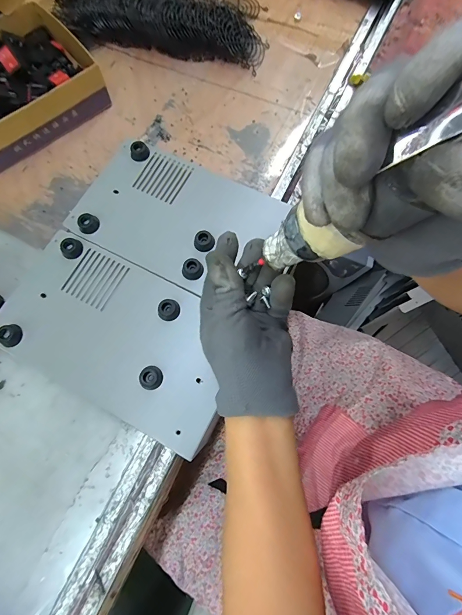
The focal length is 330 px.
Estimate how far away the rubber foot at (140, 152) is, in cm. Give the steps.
Edges: (139, 140), (139, 162)
Actual span: about 2.8 cm
Span in the image = 162 - 140 = 22 px
Depth = focal length * actual span / span in the image = 330 * 2.8 / 22 = 42.0 cm
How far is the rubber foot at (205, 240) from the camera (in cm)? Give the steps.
Edges: (204, 230), (204, 252)
Actual span: about 2.6 cm
Span in the image = 252 - 230 = 22 px
Depth = focal length * actual span / span in the image = 330 * 2.6 / 22 = 39.0 cm
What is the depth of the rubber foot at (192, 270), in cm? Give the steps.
Edges: (181, 270), (204, 270)
Actual span: about 2.6 cm
Span in the image = 204 - 181 = 23 px
Depth = focal length * actual span / span in the image = 330 * 2.6 / 23 = 37.3 cm
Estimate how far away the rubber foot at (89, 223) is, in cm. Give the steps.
Edges: (77, 223), (100, 223)
Actual span: about 2.8 cm
Span in the image = 100 - 77 = 23 px
Depth = focal length * actual span / span in the image = 330 * 2.8 / 23 = 40.2 cm
